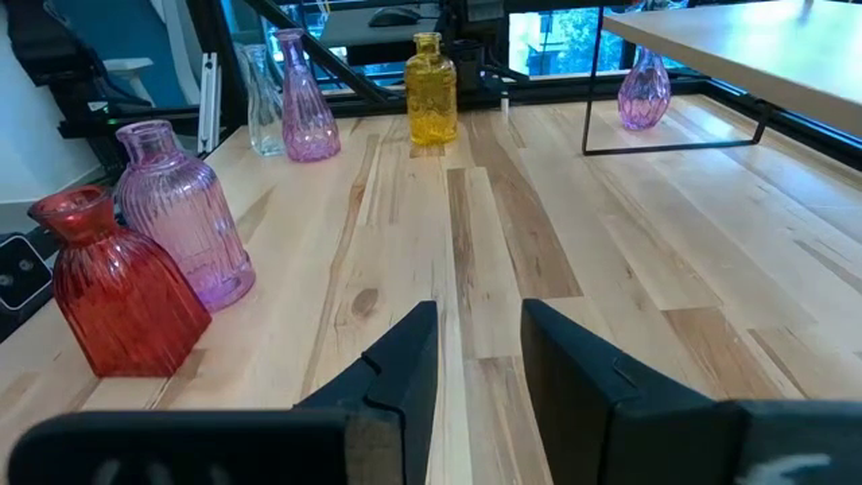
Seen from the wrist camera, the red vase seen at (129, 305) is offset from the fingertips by 18.7 centimetres left.
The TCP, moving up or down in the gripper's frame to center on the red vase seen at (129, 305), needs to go 6.3 centimetres down.
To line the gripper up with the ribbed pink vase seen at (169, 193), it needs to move 18.1 centimetres left.
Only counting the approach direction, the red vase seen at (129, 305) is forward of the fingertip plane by 12.3 centimetres.
